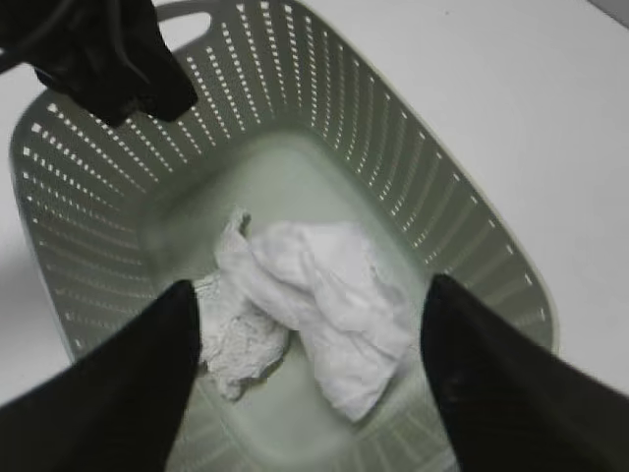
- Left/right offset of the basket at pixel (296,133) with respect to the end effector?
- left: 0.7 centimetres
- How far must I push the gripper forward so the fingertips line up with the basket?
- around 23.0 centimetres
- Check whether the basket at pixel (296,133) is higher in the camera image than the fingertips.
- yes
